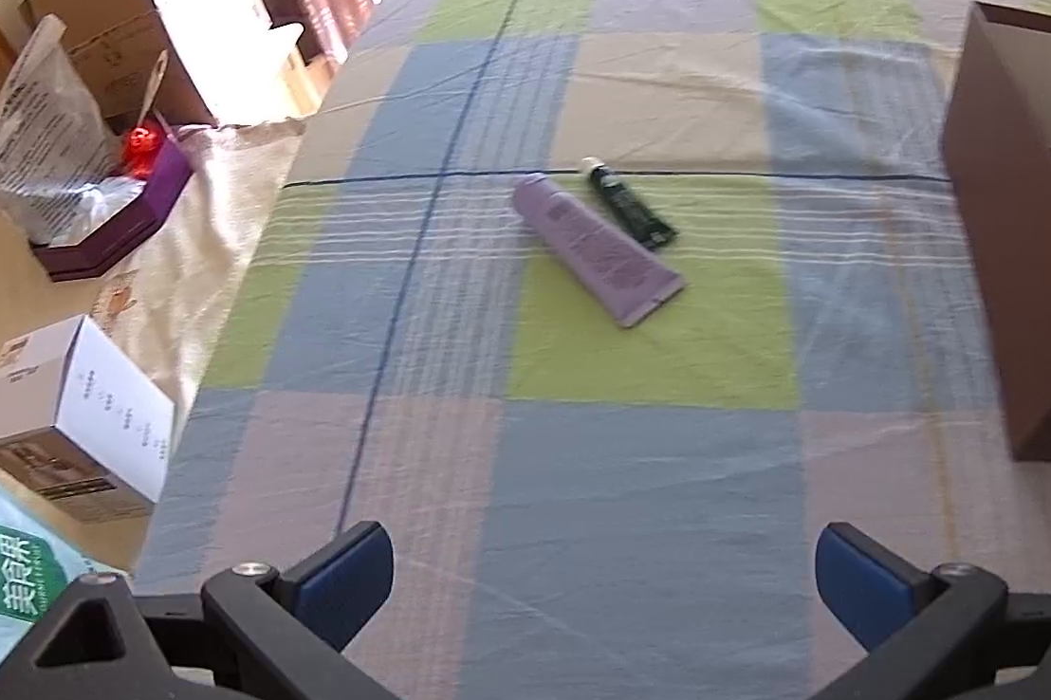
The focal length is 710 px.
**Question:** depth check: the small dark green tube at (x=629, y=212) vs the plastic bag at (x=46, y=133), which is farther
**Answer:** the plastic bag

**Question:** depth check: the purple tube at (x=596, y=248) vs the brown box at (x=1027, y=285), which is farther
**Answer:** the purple tube

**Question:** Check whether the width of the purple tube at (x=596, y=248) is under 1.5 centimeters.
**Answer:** no

